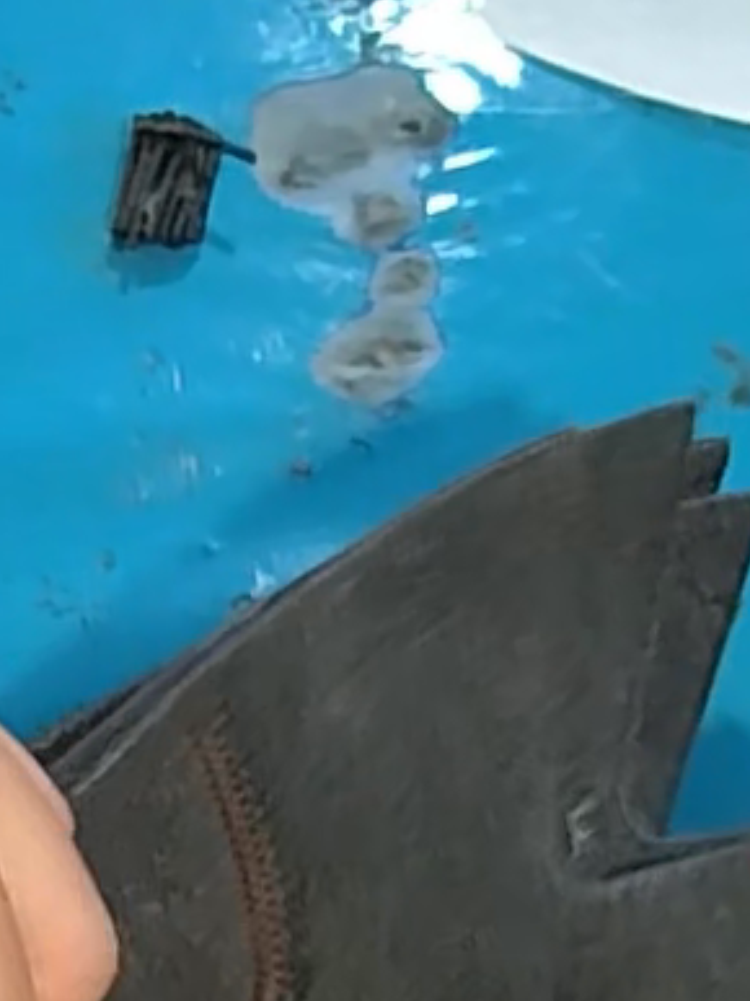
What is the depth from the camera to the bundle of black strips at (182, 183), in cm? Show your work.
Edges: (121, 162), (253, 162)
Real span across the view ≈ 2.4 cm
Span in pixels = 253 - 121 = 132 px
Focal length ≈ 1530 px
Distance from the camera = focal length × real span / span in pixels = 1530 × 2.4 / 132 = 27.8 cm
